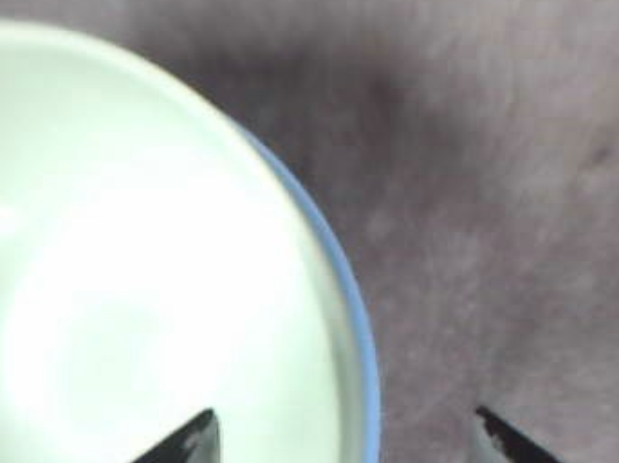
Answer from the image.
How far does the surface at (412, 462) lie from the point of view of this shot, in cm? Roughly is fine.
20 centimetres

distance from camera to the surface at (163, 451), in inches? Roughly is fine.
4 inches

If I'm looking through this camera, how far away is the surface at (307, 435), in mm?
187 millimetres

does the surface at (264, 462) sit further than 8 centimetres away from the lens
yep

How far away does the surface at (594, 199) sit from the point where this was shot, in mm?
194 millimetres

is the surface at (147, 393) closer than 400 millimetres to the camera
yep

